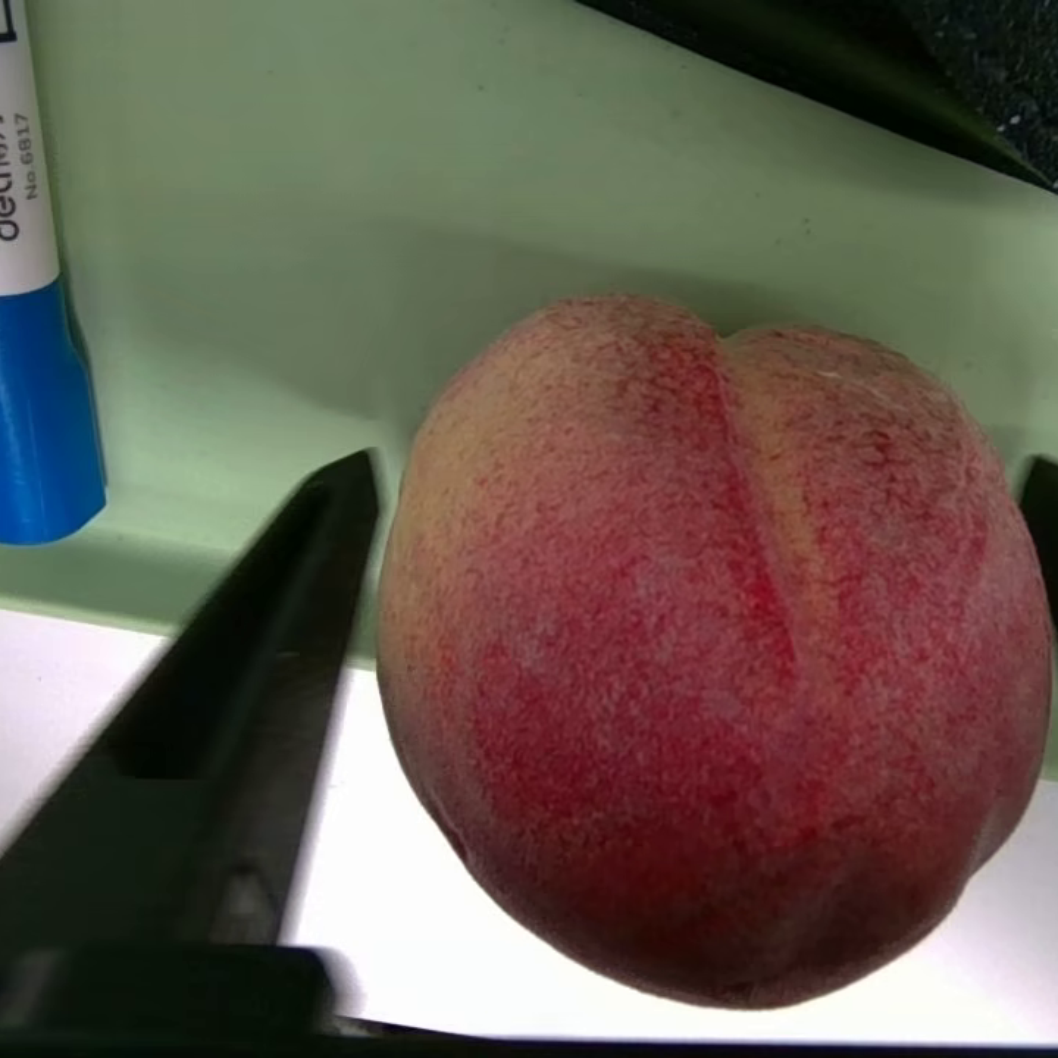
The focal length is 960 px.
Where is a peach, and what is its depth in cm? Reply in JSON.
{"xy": [717, 663], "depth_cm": 7.0}
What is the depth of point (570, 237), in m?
0.117
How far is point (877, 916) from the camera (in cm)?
7.4
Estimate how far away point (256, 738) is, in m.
0.079
